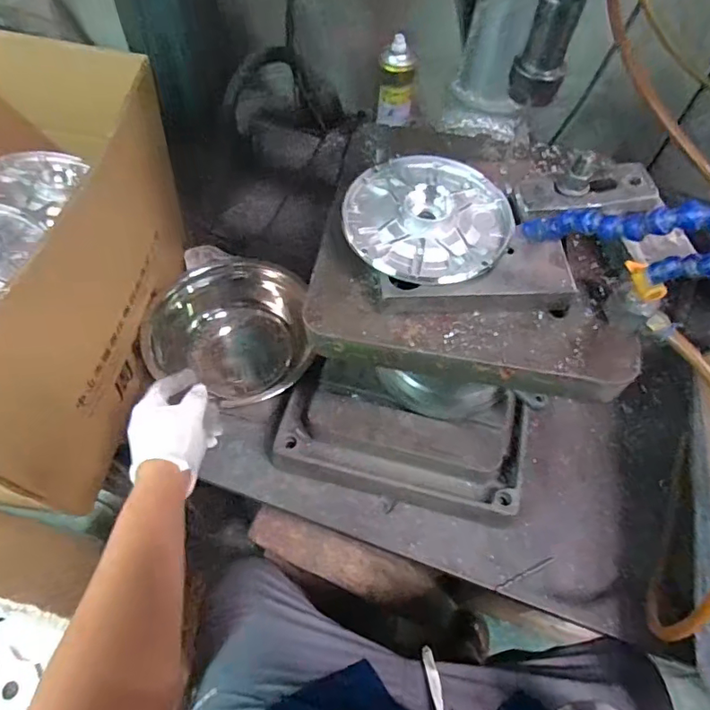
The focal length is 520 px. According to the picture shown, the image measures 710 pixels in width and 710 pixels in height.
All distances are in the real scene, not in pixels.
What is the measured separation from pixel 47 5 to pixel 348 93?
28.87 inches

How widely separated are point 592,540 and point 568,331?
0.363 m

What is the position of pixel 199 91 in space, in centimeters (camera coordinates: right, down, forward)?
(-22.1, -37.4, 74.4)

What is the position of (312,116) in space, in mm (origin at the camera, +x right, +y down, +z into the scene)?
(-81, -453, 996)

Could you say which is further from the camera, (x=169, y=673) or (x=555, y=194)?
(x=555, y=194)

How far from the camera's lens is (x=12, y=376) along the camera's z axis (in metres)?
0.579

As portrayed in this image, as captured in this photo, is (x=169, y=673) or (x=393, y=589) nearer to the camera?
(x=169, y=673)

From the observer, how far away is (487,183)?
1.477 ft

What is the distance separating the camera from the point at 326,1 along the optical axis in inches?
43.40

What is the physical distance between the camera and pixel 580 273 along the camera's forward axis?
0.445m

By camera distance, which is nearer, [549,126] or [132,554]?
[132,554]

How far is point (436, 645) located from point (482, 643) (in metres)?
0.116

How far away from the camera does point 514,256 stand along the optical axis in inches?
16.49

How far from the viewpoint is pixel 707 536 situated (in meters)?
0.544

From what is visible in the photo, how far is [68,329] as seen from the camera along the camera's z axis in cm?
64.0

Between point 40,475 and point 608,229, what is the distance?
0.642 meters

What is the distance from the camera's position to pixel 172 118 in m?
0.747

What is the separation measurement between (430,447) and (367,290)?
286 mm

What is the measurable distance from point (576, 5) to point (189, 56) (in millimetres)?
586

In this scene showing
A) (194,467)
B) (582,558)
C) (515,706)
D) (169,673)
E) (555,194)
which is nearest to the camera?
(169,673)

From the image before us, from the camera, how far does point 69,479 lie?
0.648 m

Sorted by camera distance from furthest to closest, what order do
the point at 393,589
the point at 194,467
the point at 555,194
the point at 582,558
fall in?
the point at 393,589 > the point at 582,558 > the point at 194,467 > the point at 555,194

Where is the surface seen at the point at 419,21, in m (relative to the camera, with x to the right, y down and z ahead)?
(0.134, -0.688, 1.078)
